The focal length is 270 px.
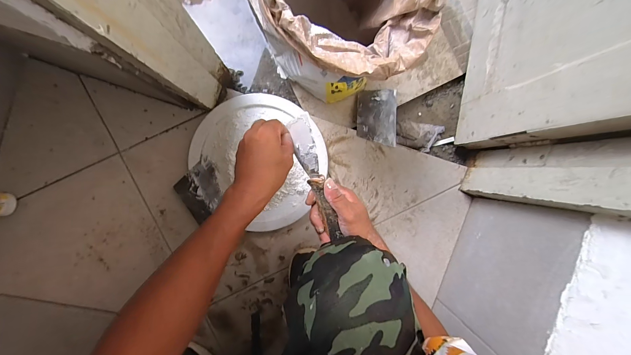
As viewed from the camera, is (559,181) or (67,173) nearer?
(559,181)

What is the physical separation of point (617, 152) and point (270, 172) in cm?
45.6

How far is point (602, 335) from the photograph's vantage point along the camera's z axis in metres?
0.329

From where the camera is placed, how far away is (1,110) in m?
0.579

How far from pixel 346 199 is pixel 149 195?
47.8cm

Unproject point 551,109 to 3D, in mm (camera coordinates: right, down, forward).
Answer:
(358, -103, 406)

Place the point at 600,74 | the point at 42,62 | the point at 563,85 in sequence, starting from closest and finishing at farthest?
the point at 600,74 → the point at 563,85 → the point at 42,62

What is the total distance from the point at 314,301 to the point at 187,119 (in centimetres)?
53.7

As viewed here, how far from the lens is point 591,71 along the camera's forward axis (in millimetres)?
351

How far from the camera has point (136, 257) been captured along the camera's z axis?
617 mm

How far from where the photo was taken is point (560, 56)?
16.68 inches

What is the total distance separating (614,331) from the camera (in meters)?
0.321

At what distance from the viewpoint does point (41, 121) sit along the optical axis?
59.3 centimetres

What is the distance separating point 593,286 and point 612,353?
76 millimetres

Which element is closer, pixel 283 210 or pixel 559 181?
pixel 559 181

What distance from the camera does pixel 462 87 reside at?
2.269ft

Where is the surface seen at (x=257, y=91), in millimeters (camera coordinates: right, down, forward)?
(-148, -219, 678)

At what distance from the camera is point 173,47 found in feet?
1.244

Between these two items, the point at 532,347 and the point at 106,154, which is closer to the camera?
the point at 532,347

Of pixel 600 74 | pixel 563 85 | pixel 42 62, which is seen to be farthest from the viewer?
pixel 42 62

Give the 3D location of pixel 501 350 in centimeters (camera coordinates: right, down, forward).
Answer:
(31.5, 29.3, 45.2)

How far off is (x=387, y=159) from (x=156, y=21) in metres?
0.503

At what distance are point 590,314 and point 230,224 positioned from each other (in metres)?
0.476
